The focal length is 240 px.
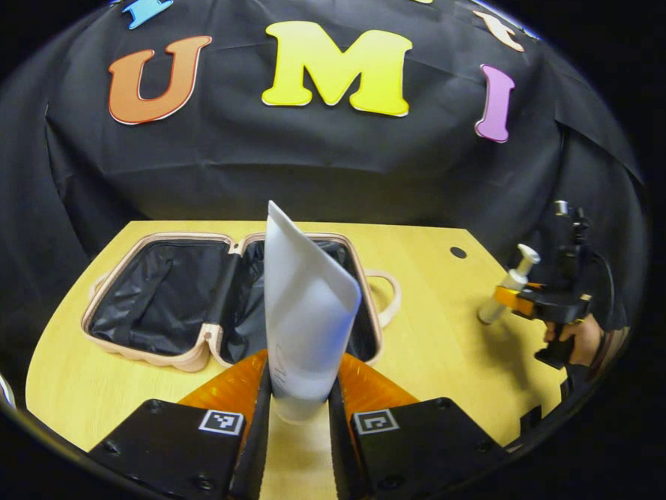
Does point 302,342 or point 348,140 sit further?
point 348,140

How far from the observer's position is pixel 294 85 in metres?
0.396

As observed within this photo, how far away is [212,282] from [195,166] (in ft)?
1.102

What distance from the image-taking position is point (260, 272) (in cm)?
44.9

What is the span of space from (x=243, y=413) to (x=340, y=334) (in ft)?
0.182

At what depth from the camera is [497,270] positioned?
59.4 cm

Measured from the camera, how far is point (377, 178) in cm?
58.4

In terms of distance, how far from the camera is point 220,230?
0.559 meters

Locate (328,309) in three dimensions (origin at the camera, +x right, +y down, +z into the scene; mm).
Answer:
(-1, 22, 74)

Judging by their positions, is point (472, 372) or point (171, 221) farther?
point (171, 221)

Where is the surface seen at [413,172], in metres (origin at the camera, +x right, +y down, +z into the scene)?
(0.221, -0.235, 0.586)

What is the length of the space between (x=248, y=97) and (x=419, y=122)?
0.416 metres

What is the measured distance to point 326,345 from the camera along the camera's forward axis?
0.081 meters

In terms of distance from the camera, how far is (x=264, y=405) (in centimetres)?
7.9

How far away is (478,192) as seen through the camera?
0.641 metres

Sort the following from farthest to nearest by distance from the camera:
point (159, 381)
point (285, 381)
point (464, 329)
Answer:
point (464, 329) > point (159, 381) > point (285, 381)

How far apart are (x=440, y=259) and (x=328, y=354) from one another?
585 millimetres

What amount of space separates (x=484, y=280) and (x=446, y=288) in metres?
0.152

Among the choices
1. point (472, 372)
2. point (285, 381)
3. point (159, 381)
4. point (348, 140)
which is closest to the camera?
point (285, 381)

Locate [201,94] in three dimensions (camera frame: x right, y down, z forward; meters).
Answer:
(-0.282, -0.402, 0.363)

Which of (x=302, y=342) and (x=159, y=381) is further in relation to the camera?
(x=159, y=381)

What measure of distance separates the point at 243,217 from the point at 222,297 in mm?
344

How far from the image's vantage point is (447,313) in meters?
0.438
